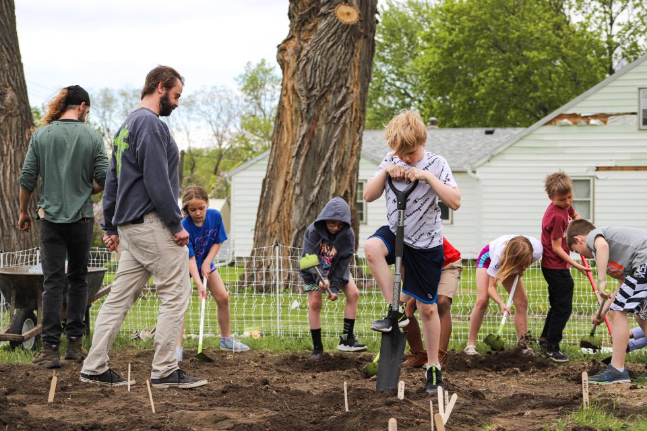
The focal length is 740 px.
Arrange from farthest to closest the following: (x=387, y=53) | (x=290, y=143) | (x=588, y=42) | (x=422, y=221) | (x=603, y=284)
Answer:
(x=387, y=53), (x=588, y=42), (x=290, y=143), (x=603, y=284), (x=422, y=221)

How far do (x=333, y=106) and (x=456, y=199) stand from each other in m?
6.00

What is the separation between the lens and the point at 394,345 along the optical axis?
4.45m

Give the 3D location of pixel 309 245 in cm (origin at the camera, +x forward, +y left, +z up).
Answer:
(631, 12, -26)

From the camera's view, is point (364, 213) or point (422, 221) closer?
point (422, 221)

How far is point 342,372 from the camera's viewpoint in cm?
550

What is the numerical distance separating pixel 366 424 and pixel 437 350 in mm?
1137

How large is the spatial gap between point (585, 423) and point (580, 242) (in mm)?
2146

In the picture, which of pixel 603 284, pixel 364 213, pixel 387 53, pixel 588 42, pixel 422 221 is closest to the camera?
pixel 422 221

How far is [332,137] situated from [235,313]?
313cm

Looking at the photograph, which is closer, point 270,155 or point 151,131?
point 151,131

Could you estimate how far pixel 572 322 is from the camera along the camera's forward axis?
8094 millimetres

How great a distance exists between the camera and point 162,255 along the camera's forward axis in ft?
15.2

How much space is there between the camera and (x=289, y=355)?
6.16 meters

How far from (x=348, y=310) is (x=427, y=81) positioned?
1182 inches

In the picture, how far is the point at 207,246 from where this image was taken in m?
6.24

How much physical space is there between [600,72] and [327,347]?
97.8ft

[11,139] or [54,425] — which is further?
[11,139]

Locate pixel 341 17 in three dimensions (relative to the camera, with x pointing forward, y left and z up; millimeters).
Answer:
(9914, -241, 2664)

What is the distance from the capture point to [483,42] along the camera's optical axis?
32.9 m

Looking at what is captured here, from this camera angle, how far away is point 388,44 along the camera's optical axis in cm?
4384

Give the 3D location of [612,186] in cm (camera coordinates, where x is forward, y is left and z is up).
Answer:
(1875, -735, 73)

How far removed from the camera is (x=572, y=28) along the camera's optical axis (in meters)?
32.9
